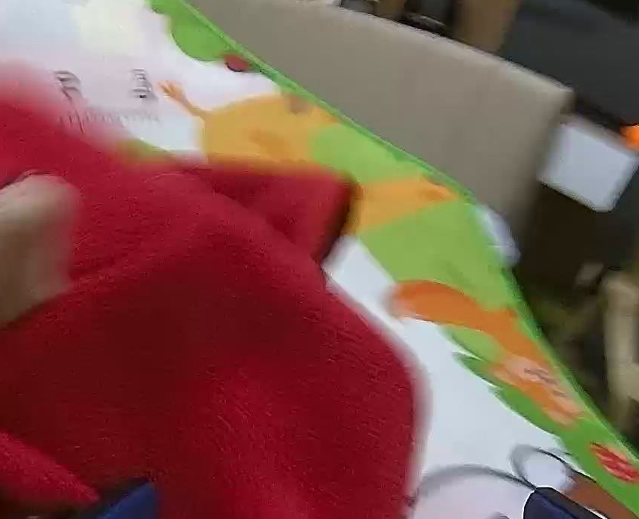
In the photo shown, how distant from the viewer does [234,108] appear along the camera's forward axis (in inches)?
26.40

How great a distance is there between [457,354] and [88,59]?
19.62 inches

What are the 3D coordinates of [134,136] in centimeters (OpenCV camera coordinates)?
(-19.5, -13.6, 56.6)

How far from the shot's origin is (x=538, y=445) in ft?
1.18

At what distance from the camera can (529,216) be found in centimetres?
129.8

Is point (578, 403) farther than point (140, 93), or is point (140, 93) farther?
point (140, 93)

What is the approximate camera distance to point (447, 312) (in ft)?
1.84

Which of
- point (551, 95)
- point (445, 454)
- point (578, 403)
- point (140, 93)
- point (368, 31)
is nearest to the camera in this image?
point (445, 454)

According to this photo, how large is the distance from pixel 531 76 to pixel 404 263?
0.85 meters

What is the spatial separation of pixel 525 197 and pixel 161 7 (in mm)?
917

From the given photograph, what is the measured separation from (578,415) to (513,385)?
0.233ft

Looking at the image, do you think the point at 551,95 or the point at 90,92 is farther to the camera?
the point at 551,95

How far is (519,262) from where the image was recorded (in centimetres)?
135.4

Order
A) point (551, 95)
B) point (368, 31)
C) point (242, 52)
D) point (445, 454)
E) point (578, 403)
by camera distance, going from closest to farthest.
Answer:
point (445, 454)
point (578, 403)
point (242, 52)
point (551, 95)
point (368, 31)

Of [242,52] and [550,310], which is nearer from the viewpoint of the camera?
[242,52]

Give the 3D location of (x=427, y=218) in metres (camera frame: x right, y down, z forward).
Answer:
(0.128, -0.051, 0.664)

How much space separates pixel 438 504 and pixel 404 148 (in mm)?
1158

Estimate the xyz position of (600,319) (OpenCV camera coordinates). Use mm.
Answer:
(479, 87, 870)

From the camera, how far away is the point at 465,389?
0.41 meters

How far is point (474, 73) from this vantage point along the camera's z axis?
4.071 ft

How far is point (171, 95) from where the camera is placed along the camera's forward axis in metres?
0.63

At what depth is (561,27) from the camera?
1481mm

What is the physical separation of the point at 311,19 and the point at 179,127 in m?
1.01
